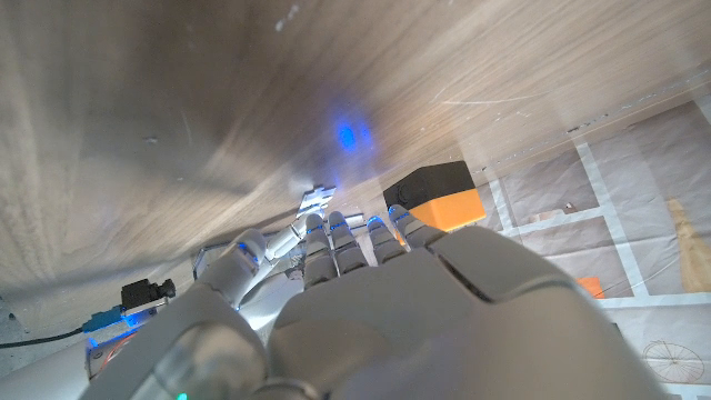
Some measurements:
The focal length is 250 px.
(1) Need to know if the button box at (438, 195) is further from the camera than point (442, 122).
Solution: Yes.
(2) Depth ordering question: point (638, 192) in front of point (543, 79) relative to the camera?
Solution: No.
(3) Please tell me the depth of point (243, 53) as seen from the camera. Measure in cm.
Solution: Roughly 6.0 cm.
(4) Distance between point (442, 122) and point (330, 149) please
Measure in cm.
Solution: Roughly 7.1 cm.
